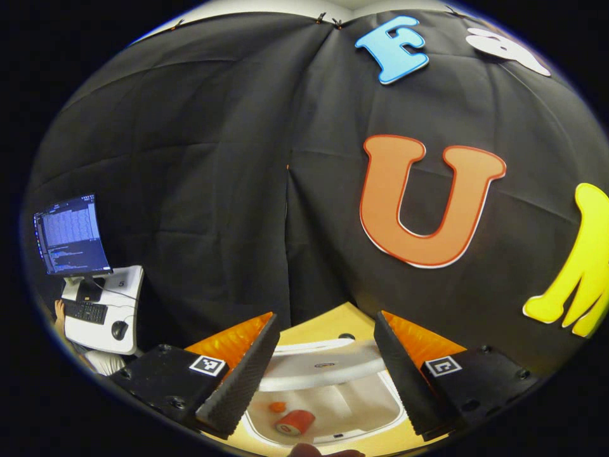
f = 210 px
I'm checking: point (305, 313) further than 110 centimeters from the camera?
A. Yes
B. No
B. No
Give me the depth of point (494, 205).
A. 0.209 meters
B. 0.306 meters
A. 0.209 meters
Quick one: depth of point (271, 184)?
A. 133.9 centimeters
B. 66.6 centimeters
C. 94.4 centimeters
B. 66.6 centimeters
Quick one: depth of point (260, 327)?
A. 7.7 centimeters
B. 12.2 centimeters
B. 12.2 centimeters
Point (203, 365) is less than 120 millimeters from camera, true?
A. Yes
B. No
A. Yes
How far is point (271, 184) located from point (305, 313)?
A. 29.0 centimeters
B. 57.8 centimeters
B. 57.8 centimeters
